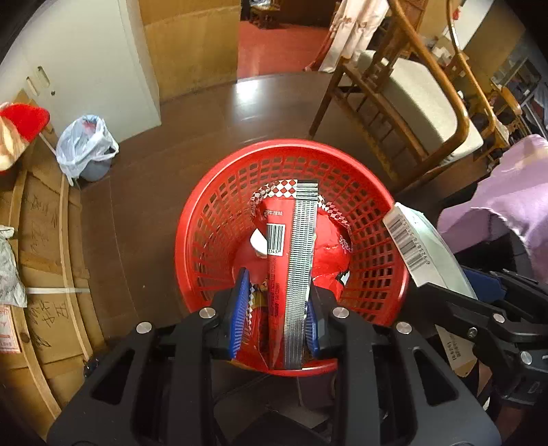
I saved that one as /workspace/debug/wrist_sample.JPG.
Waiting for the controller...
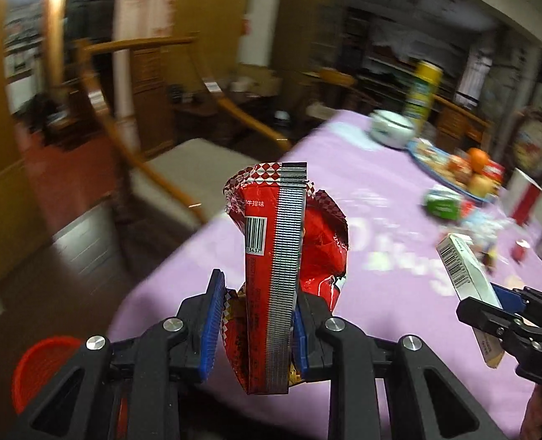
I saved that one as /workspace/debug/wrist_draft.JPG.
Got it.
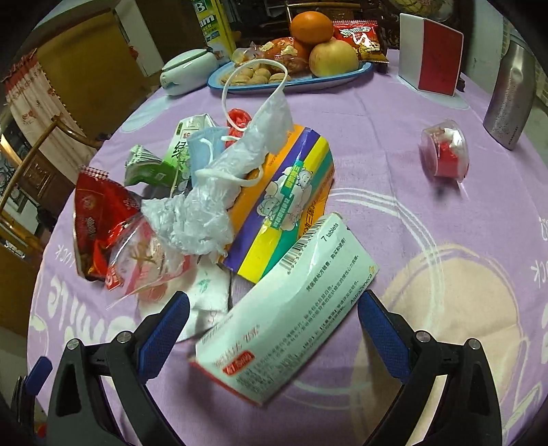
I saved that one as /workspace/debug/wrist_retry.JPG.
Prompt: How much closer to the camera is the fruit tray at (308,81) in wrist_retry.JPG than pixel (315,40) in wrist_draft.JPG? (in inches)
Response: 69.3 in

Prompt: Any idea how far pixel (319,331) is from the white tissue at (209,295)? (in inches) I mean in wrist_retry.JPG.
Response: 2.9 in

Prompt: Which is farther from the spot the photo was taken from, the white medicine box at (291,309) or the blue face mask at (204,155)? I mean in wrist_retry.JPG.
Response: The blue face mask

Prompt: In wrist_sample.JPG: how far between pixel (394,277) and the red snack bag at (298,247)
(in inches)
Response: 5.6 in

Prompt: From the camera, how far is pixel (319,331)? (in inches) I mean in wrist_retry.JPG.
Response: 3.7 in

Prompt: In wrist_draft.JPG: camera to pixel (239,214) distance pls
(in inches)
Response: 4.2 in

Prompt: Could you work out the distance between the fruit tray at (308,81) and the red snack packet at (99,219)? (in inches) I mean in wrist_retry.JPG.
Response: 11.5 in

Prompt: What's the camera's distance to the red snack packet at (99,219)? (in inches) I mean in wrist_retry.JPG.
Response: 5.9 in

